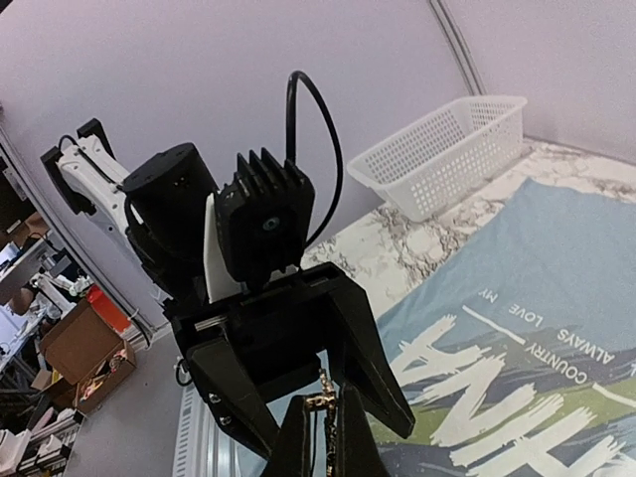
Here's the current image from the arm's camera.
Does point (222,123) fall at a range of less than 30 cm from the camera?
no
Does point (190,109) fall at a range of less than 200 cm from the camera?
yes
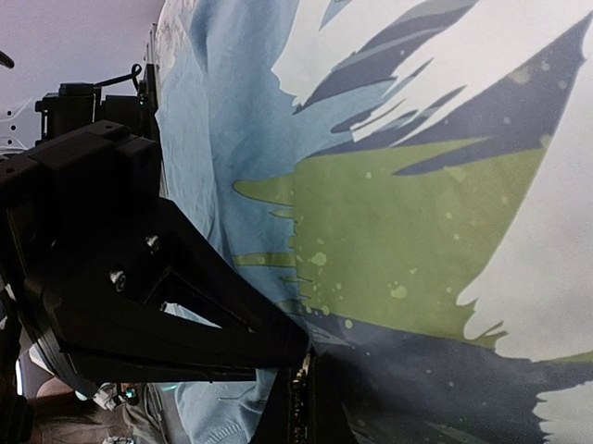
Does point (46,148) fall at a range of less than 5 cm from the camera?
no
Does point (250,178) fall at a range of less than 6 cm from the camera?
no
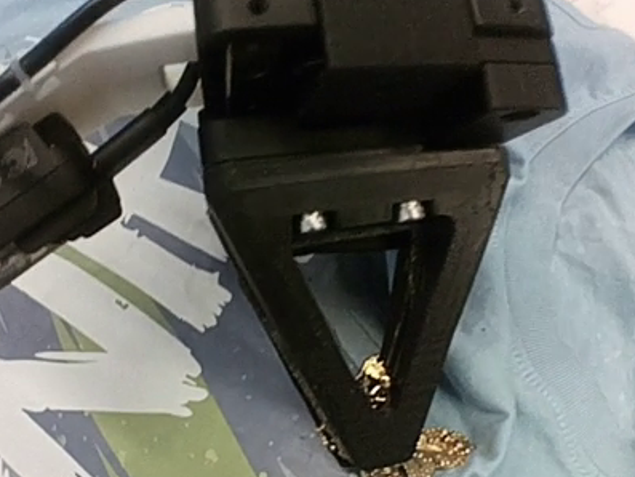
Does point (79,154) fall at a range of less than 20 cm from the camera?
yes
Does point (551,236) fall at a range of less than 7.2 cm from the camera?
no
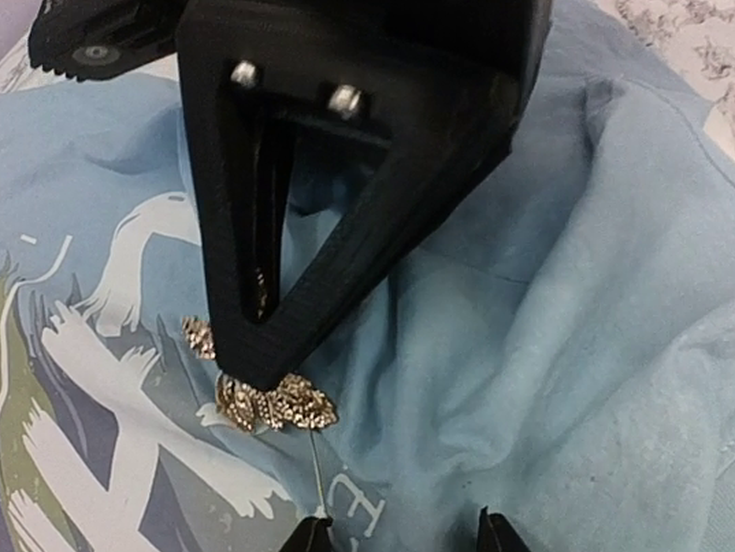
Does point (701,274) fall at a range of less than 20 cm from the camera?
yes
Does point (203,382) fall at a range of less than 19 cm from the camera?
yes
